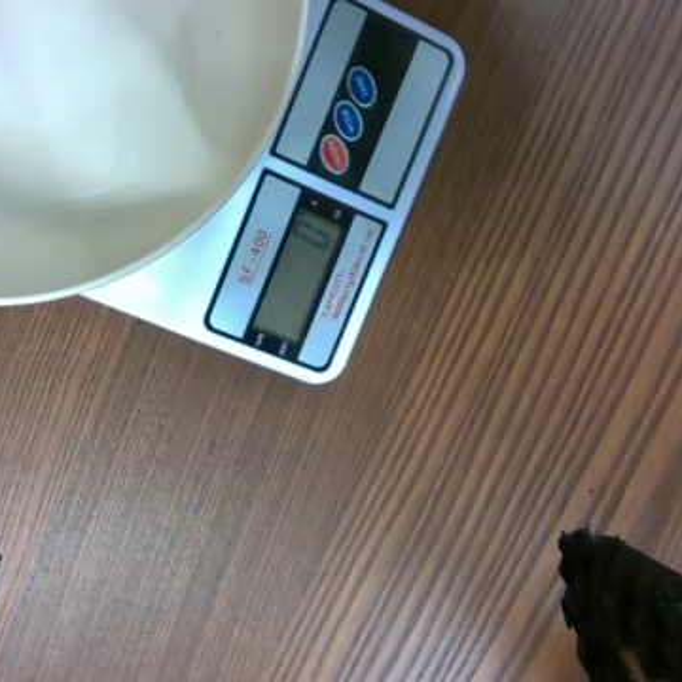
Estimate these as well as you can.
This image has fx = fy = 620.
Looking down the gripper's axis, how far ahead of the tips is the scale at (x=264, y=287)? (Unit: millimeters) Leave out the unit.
164
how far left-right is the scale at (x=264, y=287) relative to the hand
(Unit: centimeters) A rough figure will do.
left 1
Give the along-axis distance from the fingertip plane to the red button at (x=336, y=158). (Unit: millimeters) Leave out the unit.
184
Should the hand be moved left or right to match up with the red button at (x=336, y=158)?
right
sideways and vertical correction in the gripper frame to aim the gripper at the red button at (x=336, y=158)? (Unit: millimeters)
right 17 / up 30
